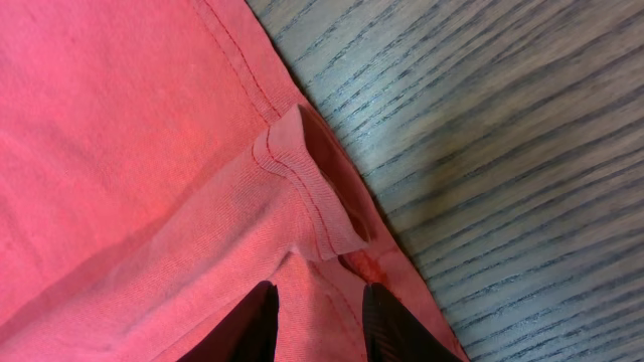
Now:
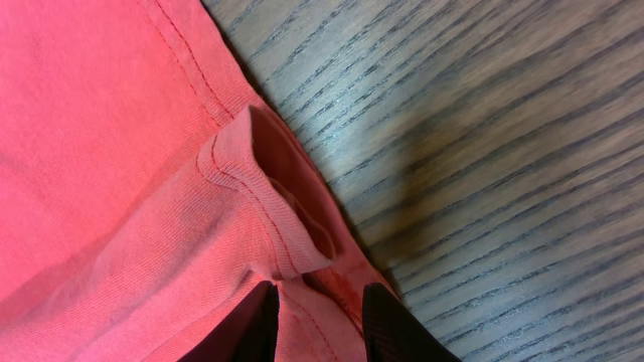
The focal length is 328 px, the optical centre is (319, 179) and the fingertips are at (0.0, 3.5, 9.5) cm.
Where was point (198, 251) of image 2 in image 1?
[246, 233]
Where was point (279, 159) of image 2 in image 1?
[319, 152]
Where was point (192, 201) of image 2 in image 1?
[246, 186]
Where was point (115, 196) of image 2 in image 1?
[168, 184]
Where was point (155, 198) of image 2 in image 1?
[211, 184]
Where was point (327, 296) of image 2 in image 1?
[359, 276]
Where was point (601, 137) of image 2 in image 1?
[616, 136]
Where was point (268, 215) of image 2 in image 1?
[312, 201]
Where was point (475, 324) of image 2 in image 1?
[495, 308]
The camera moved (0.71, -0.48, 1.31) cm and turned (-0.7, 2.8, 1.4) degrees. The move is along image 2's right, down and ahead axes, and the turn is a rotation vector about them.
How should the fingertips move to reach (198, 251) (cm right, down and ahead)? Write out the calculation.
Match in image 1: (246, 233)
Lens distortion: small
With the camera's turn undone = (246, 233) rotated by (0.7, -2.8, -1.4) degrees = (230, 231)
Disparity in x = 230 - 198 = 32 px
Pixels from centre = 230 - 319 = -89 px
Depth = (focal length * move right - pixels from centre * move ahead) / disparity = (328 * 0.71 - (-89) * 1.31) / 32 = (232.88 - (-116.59)) / 32 = 349.47 / 32 = 10.9 cm
Right of the camera = (x - centre x) * depth / focal length = (198 - 319) * 10.9 / 328 = -4.0 cm
Down from the camera = (y - centre y) * depth / focal length = (251 - 179) * 10.9 / 328 = 2.4 cm
From the fingertips = (right, down, depth) - fingertips = (-4.0, 2.4, 10.9) - (0.0, 3.5, 9.5) = (-4.0, -1.1, 1.4) cm
Between the fingers? no
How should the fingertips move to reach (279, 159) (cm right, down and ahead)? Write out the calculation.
Match in image 1: (319, 152)
Lens distortion: small
With the camera's turn undone = (319, 152) rotated by (0.7, -2.8, -1.4) degrees = (302, 148)
Disparity in x = 302 - 279 = 23 px
Pixels from centre = 302 - 319 = -17 px
Depth = (focal length * move right - pixels from centre * move ahead) / disparity = (328 * 0.71 - (-17) * 1.31) / 23 = (232.88 - (-22.27)) / 23 = 255.15 / 23 = 11.1 cm
Right of the camera = (x - centre x) * depth / focal length = (279 - 319) * 11.1 / 328 = -1.4 cm
Down from the camera = (y - centre y) * depth / focal length = (159 - 179) * 11.1 / 328 = -0.7 cm
From the fingertips = (right, down, depth) - fingertips = (-1.4, -0.7, 11.1) - (0.0, 3.5, 9.5) = (-1.4, -4.2, 1.6) cm
Between the fingers? no
